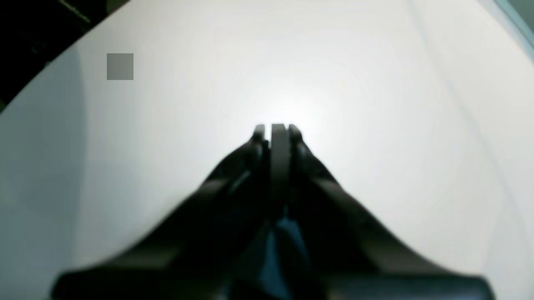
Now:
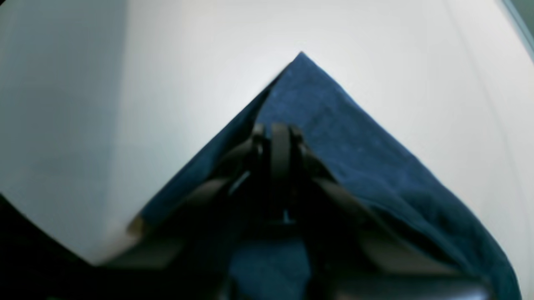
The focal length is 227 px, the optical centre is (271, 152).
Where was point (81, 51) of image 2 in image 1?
[49, 189]
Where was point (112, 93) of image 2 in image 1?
[73, 225]
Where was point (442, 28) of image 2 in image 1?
[421, 79]
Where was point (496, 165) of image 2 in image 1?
[497, 225]
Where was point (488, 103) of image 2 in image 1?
[484, 152]
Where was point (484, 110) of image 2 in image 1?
[479, 162]
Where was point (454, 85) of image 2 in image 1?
[438, 141]
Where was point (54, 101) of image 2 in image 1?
[25, 241]
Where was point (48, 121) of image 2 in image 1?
[21, 260]
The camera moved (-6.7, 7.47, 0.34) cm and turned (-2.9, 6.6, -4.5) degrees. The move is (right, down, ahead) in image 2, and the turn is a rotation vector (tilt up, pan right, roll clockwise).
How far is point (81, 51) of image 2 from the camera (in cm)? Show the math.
Match in image 1: (49, 189)
Lens distortion: small
With the camera's turn undone = (49, 189) rotated by (2.9, -6.6, 4.5) degrees = (-10, 161)
Shift in y = 161 − 51 = 110 px
Pixels from centre = 161 − 152 = 9 px
Depth = (focal length × move down − pixels from centre × move ahead) / shift = (227 × 7.47 − 9 × 0.34) / 110 = (1695.69 − 3.06) / 110 = 1692.63 / 110 = 15.4 cm
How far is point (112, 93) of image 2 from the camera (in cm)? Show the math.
Match in image 1: (73, 225)
Lens distortion: small
With the camera's turn undone = (73, 225) rotated by (2.9, -6.6, 4.5) degrees = (20, 202)
Shift in y = 202 − 93 = 109 px
Pixels from centre = 202 − 152 = 50 px
Depth = (focal length × move down − pixels from centre × move ahead) / shift = (227 × 7.47 − 50 × 0.34) / 109 = (1695.69 − 17) / 109 = 1678.69 / 109 = 15.4 cm
